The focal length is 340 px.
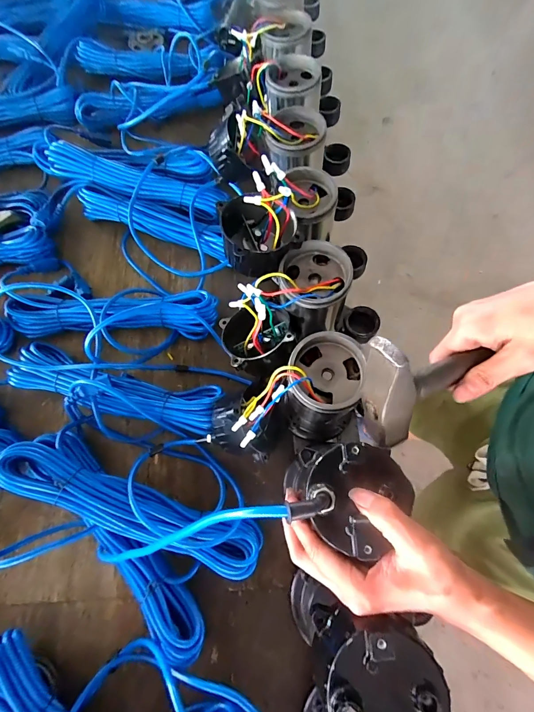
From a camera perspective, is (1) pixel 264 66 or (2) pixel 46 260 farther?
(2) pixel 46 260

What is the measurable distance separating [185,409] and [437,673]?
0.375 metres

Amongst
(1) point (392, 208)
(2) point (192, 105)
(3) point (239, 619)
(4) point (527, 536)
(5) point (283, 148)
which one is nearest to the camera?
(4) point (527, 536)

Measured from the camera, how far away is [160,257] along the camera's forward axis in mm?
653

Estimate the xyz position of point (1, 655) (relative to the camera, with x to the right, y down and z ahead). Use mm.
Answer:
(-294, 332, 373)

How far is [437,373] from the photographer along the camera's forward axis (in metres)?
0.293

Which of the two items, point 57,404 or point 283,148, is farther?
point 57,404

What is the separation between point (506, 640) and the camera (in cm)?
24.6

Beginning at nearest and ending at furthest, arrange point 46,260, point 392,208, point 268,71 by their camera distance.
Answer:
point 268,71 < point 46,260 < point 392,208

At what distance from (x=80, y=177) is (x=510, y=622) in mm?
862

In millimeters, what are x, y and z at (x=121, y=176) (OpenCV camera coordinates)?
(-280, -344, 647)

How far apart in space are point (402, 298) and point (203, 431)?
1.425 m

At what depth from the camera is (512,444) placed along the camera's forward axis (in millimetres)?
416

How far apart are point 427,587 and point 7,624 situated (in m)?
0.536

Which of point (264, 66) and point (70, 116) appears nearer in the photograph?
point (264, 66)

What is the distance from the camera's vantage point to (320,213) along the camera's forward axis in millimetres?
440

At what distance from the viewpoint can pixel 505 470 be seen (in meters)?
0.411

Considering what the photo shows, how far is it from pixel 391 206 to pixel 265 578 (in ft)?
6.584

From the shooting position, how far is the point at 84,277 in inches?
24.86

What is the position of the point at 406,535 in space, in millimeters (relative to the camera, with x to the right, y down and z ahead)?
(100, 129, 242)

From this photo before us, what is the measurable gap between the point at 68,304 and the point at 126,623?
1.587 ft

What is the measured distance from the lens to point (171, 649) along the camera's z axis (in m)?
0.388

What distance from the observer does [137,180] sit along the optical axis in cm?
64.5
